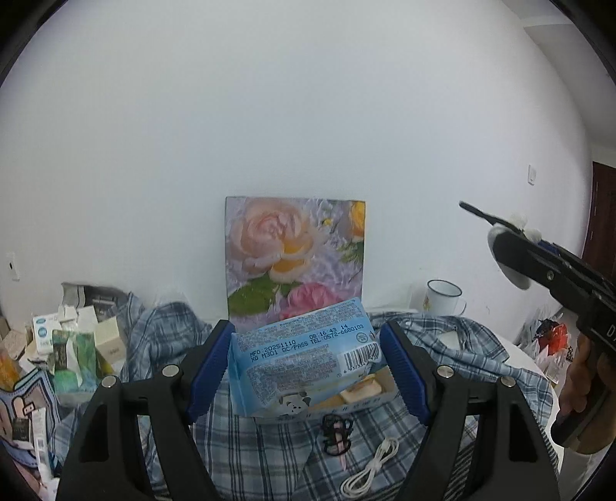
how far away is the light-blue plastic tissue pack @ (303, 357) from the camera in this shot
Roughly 0.098 meters.
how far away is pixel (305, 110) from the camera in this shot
Roughly 0.449 meters.
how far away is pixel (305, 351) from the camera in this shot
Roughly 0.099 meters.
